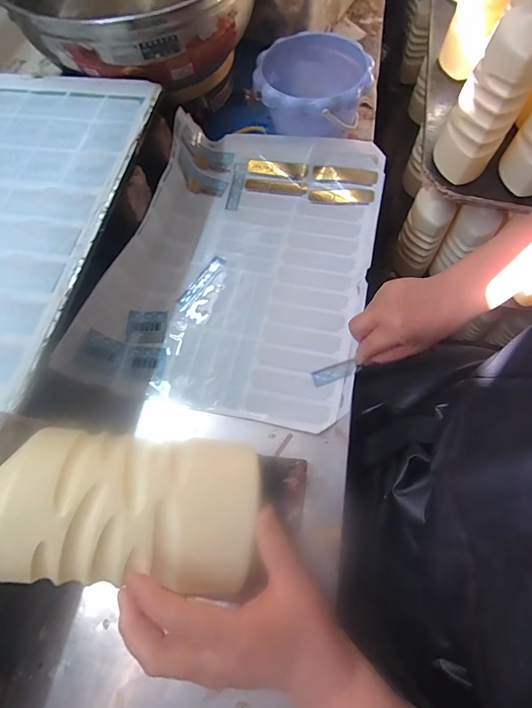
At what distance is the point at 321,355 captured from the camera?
0.449 m

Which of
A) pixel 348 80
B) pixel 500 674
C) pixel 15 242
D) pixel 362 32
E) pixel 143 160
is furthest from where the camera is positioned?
pixel 362 32

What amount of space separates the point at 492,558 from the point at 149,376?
0.376 meters

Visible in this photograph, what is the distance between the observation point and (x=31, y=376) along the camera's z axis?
0.346 metres

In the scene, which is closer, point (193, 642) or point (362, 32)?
point (193, 642)

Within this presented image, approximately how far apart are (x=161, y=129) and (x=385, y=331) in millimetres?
372

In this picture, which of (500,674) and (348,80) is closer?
(500,674)

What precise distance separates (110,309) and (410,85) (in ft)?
3.499

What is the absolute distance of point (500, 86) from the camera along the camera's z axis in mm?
369

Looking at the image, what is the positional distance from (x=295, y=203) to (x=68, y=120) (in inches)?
11.42

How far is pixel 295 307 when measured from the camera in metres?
0.472

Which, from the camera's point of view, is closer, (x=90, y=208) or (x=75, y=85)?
(x=90, y=208)

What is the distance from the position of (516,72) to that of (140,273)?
1.547ft

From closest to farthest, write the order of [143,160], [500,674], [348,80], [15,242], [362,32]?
[500,674], [15,242], [143,160], [348,80], [362,32]

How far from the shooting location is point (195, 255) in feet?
1.699

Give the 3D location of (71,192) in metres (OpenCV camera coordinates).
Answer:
(-0.202, -0.172, 0.408)

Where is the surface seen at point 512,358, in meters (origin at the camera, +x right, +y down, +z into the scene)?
(0.186, 0.003, 0.273)

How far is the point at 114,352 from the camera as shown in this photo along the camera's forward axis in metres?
0.463

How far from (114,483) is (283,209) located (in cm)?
41.1

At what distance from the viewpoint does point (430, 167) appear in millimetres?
507

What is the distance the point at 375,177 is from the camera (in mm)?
514

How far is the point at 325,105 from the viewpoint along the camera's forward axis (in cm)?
44.9

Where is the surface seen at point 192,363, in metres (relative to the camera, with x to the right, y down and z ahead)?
(-0.085, 0.009, 0.468)
